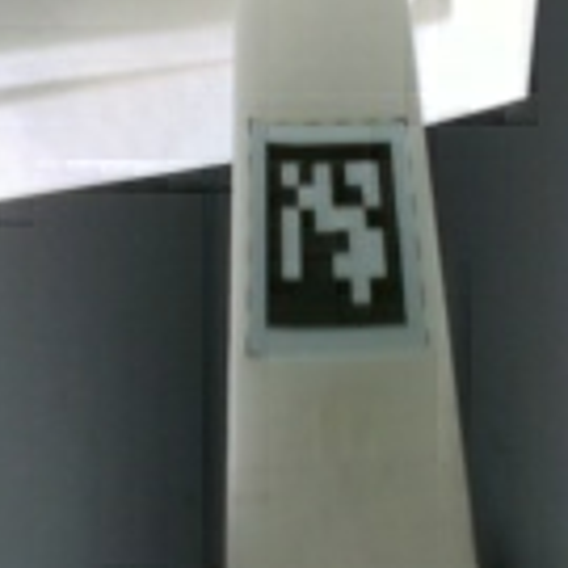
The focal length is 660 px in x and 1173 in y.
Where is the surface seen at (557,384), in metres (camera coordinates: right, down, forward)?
(0.122, 0.025, 0.293)

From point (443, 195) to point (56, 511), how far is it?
0.229m

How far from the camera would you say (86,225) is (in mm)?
255

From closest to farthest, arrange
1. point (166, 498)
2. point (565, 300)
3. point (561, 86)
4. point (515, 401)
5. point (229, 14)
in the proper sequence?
point (229, 14), point (561, 86), point (565, 300), point (515, 401), point (166, 498)

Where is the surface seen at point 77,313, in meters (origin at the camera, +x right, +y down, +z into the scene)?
(-0.085, 0.007, 0.279)

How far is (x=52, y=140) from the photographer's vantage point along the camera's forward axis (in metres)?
0.191

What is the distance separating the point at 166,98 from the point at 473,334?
0.152 meters

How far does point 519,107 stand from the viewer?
0.221 metres

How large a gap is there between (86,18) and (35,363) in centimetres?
14.1

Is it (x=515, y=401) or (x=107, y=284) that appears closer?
(x=107, y=284)

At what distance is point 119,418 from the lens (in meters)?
0.314

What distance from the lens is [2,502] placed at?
1.160ft

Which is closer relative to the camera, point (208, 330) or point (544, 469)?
point (208, 330)

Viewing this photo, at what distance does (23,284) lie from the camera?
0.272m

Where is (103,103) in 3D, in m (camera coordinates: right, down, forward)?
(-0.050, -0.028, 0.185)

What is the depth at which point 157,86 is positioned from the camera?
182 millimetres

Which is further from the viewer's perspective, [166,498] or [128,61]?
[166,498]

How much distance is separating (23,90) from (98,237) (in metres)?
0.075

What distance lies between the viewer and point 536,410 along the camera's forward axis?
0.301 m

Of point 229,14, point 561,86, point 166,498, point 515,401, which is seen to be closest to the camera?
point 229,14

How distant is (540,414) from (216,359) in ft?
0.490

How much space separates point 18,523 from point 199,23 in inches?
9.84

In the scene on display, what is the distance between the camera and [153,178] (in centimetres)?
24.4
